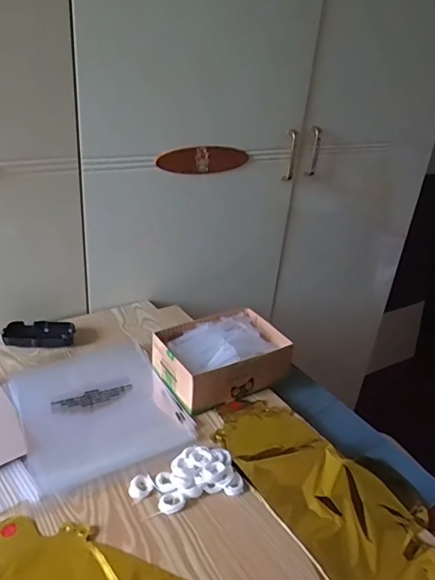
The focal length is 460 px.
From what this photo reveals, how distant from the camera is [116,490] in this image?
0.546 m

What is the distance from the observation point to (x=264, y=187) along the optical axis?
1.052 m

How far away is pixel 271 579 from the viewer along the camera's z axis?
1.552 ft

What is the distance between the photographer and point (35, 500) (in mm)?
523

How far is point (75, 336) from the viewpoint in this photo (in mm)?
790

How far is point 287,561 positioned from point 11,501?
1.018 feet

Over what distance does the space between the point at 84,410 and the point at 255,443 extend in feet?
0.797

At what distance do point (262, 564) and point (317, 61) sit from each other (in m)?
0.875

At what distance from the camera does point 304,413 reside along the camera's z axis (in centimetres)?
73.0

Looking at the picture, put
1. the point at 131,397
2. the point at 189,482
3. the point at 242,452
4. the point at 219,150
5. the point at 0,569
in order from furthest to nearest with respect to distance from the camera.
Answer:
1. the point at 219,150
2. the point at 131,397
3. the point at 242,452
4. the point at 189,482
5. the point at 0,569

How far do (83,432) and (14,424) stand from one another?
89 mm

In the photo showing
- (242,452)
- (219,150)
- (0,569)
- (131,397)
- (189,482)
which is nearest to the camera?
(0,569)

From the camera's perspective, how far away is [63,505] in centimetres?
52.3

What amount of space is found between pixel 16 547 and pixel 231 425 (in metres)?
0.290

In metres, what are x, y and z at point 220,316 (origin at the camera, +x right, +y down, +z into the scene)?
(0.004, 0.044, 0.766)

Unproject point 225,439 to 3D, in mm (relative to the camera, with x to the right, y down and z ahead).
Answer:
(10, 200, 620)

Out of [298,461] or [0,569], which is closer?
[0,569]

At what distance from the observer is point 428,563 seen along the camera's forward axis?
0.495 metres

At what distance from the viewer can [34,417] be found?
624 millimetres

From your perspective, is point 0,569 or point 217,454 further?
point 217,454

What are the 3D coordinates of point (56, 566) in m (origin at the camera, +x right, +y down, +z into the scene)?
(-0.159, 0.274, 0.460)

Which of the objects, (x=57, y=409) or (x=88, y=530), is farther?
(x=57, y=409)

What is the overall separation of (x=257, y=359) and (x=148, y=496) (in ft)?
0.795
